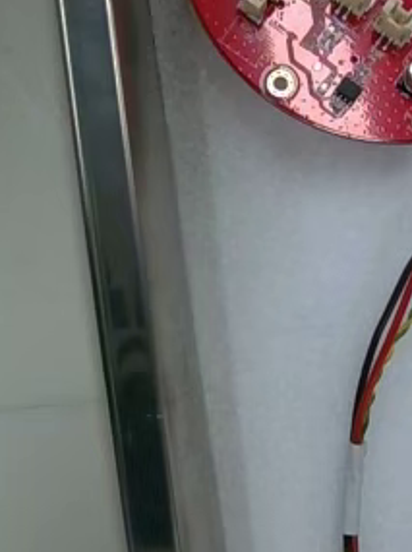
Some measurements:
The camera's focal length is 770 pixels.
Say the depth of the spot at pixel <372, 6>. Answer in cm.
approx. 17 cm
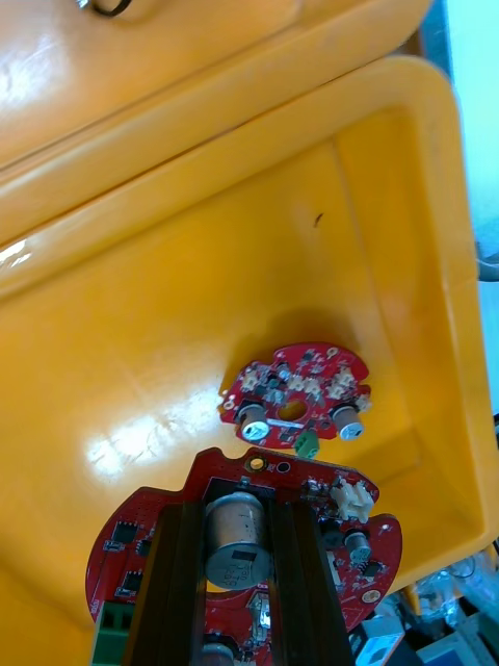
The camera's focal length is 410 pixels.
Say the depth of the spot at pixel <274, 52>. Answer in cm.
approx. 12 cm
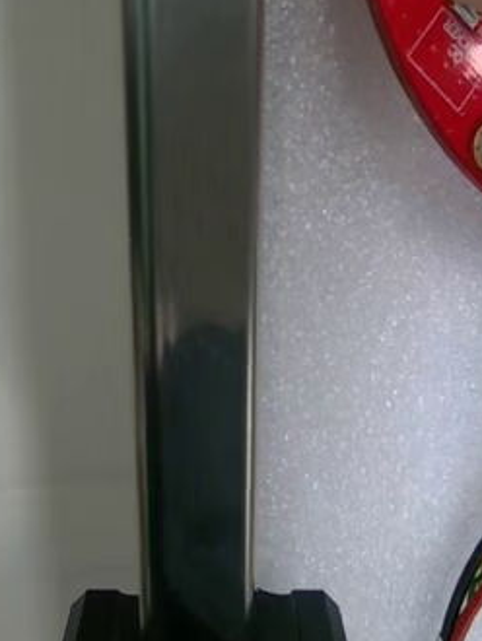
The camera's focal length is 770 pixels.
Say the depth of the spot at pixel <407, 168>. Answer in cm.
approx. 12 cm
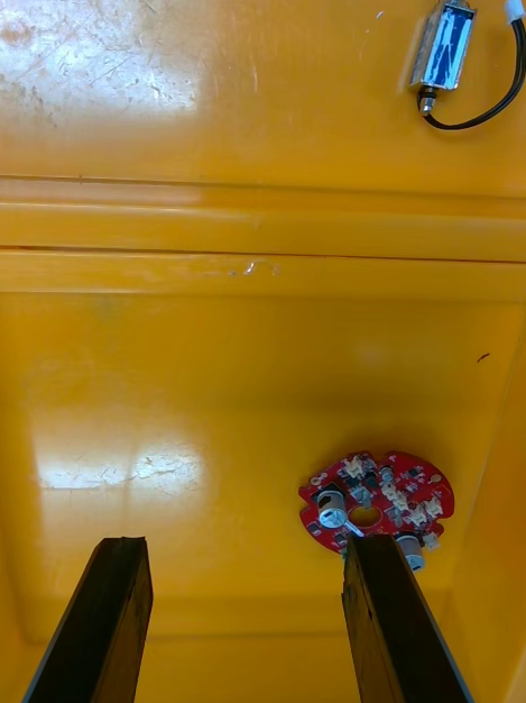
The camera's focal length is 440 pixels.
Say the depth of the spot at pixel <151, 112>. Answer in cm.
approx. 19 cm
